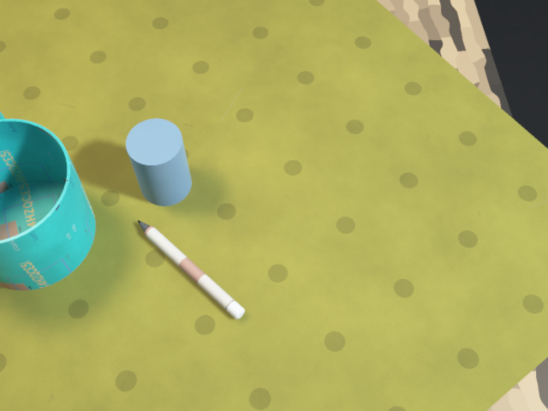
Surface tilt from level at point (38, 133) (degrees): 89
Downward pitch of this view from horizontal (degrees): 61
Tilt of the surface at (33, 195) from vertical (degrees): 90
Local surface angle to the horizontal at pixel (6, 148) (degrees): 89
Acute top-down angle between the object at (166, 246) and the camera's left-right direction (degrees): 43
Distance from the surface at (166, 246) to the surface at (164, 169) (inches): 2.1
